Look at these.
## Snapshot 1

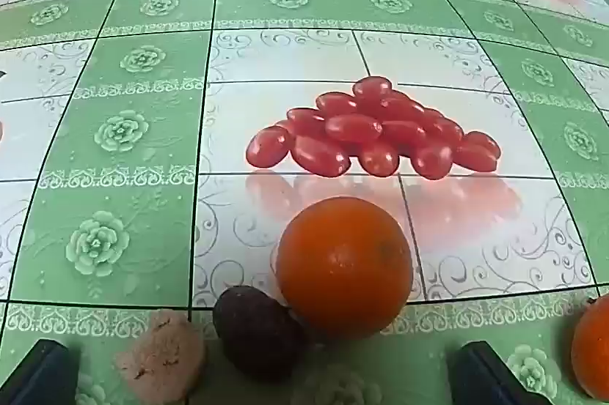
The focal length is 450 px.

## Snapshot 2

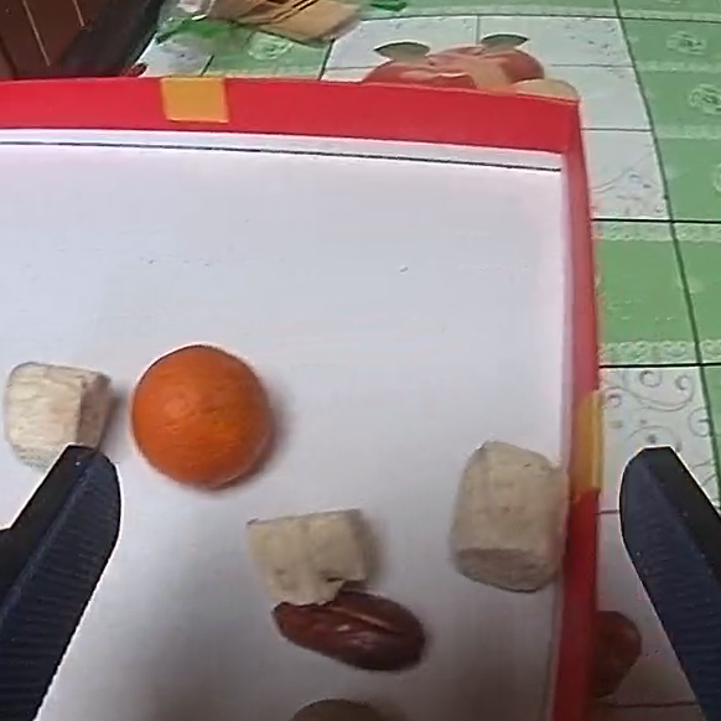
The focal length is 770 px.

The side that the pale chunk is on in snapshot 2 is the right.
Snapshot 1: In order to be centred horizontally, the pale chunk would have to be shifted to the right.
